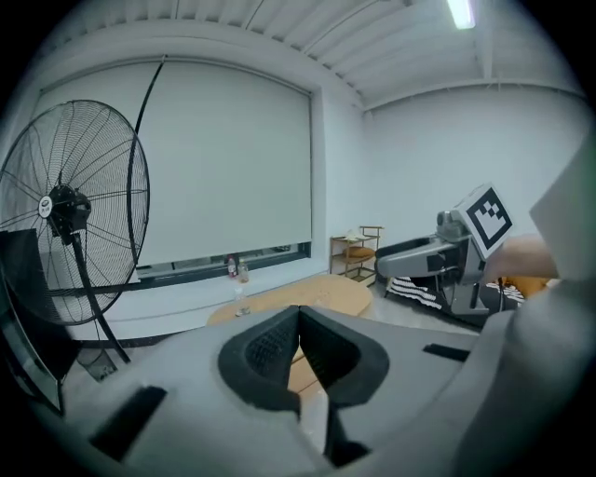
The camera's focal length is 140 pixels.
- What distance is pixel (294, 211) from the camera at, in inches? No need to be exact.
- ~60in
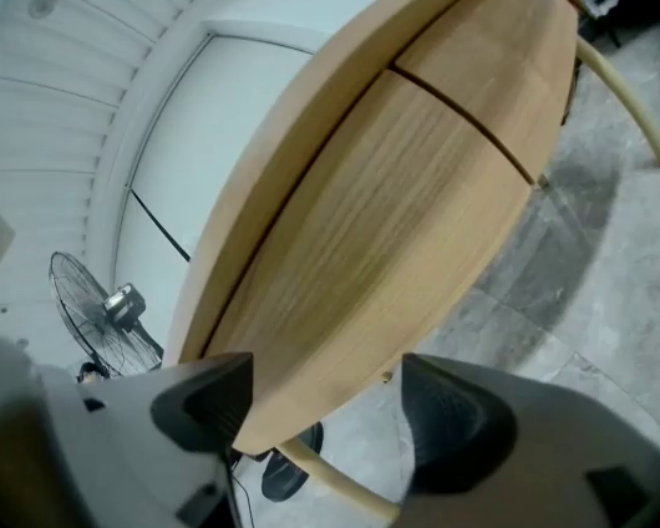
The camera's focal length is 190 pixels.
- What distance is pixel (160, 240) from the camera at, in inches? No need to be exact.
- ~52in
